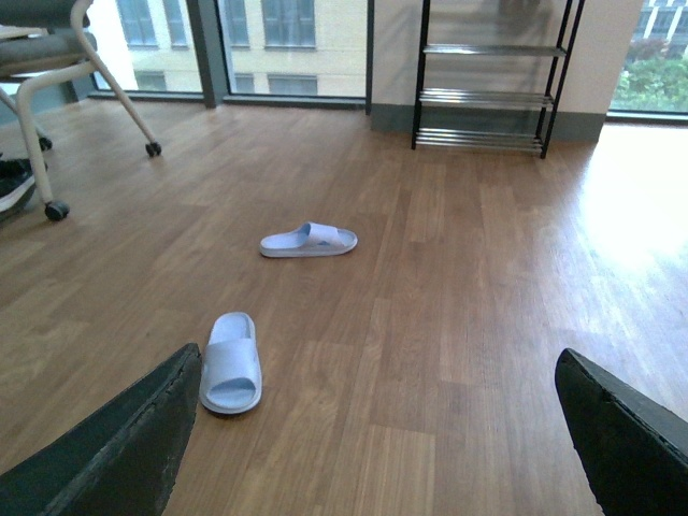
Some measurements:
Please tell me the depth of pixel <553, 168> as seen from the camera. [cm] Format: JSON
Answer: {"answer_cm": 155.6}
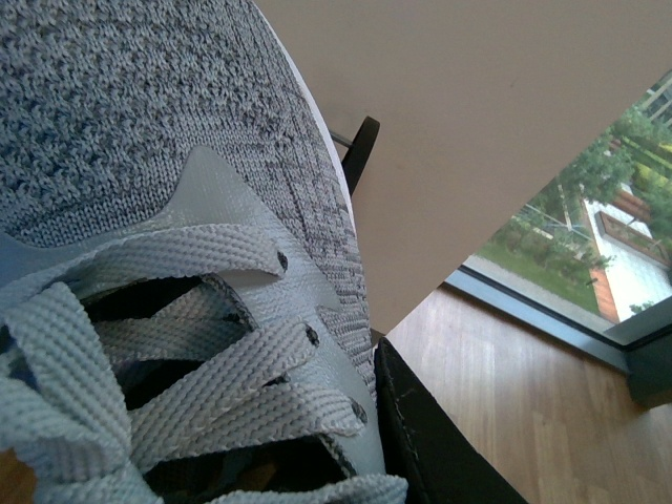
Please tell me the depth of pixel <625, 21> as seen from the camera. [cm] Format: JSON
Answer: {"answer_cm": 33.3}
